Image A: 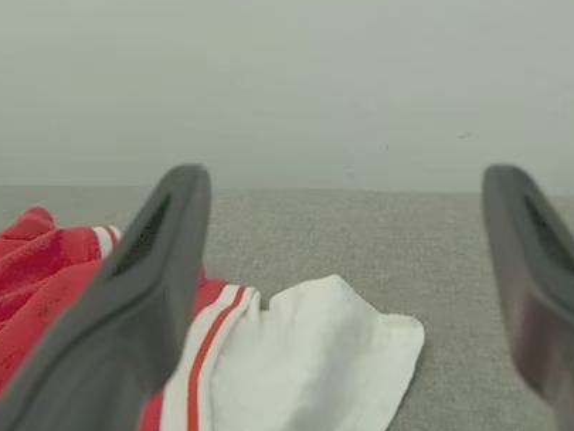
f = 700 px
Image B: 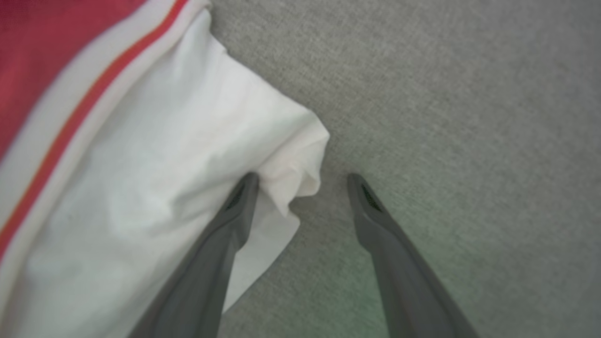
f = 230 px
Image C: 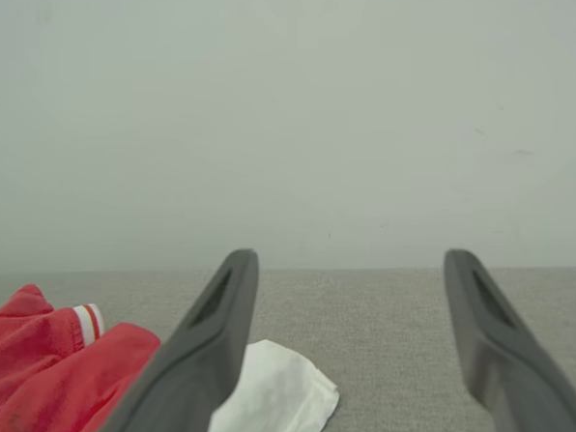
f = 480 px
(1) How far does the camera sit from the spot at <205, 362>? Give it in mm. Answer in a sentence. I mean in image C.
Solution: Along the camera's viewing axis, the spot at <205, 362> is 81 millimetres out.
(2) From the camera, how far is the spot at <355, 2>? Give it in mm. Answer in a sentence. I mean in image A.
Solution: The photo places the spot at <355, 2> at a depth of 586 millimetres.
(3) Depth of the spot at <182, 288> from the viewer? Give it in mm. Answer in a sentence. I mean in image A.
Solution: The spot at <182, 288> has a depth from the camera of 93 millimetres.
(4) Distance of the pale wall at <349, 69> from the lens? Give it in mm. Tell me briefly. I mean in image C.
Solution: The depth of the pale wall at <349, 69> is 530 millimetres.
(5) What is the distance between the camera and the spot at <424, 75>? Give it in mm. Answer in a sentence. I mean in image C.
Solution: The z-distance from the camera to the spot at <424, 75> is 516 millimetres.
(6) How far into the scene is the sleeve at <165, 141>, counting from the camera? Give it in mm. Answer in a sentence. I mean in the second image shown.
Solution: The camera sees the sleeve at <165, 141> at a depth of 90 millimetres.
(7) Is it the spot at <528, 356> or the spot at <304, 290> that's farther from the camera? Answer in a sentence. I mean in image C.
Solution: Ranking the spot at <528, 356> and the spot at <304, 290> by depth, the farther comes out as the spot at <304, 290>.
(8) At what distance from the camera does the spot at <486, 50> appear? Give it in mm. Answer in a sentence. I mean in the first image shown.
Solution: The spot at <486, 50> has a depth from the camera of 580 millimetres.
